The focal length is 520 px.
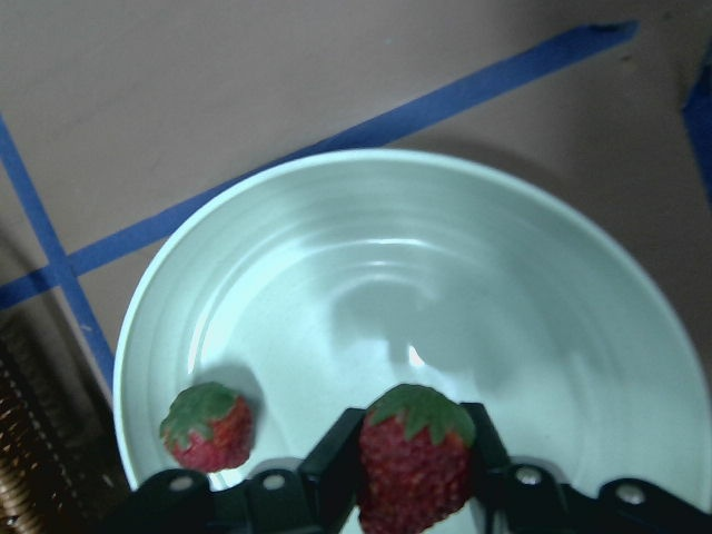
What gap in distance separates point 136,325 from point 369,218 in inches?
3.66

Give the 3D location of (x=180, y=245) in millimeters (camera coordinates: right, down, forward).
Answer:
(-61, -8, 176)

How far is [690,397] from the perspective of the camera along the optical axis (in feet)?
0.501

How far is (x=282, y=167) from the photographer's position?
0.160 meters

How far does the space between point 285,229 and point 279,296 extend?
27 mm

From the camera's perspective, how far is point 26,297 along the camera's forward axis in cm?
22.3

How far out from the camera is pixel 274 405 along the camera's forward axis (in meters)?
0.199

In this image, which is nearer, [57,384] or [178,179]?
[178,179]

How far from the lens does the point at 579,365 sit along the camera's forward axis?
16.9 cm

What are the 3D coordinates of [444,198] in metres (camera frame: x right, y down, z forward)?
(0.027, -0.022, 0.161)

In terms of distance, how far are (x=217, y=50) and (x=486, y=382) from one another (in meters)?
0.150

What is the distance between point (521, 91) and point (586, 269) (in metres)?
0.060

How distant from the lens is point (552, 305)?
0.545 ft

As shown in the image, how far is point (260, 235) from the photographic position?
179 millimetres

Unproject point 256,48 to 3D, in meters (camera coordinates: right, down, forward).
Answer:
(-0.036, -0.077, 0.180)

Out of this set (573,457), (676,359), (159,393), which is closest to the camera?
(676,359)

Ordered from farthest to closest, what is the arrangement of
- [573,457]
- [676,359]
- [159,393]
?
[159,393], [573,457], [676,359]

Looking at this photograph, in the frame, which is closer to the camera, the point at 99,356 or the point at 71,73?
the point at 71,73

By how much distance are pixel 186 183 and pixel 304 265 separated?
56mm

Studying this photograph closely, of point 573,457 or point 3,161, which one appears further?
point 3,161

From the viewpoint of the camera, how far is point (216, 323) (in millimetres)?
195

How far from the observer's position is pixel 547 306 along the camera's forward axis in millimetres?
167

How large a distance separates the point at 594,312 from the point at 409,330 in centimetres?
6.0
